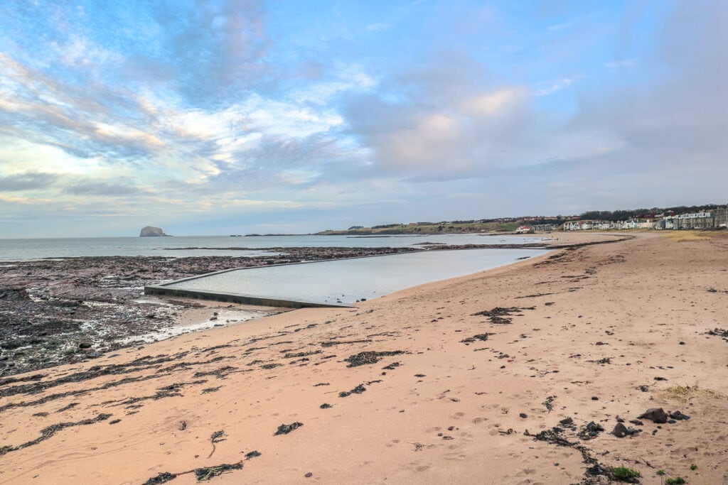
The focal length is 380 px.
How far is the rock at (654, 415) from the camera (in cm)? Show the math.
Endpoints: (637, 417), (668, 417)
Real size ≈ 29.7 cm
Apparent size = 668 - 637 = 31 px
Distance = focal length × real size / apparent size = 380 × 29.7 / 31 = 364.1 cm
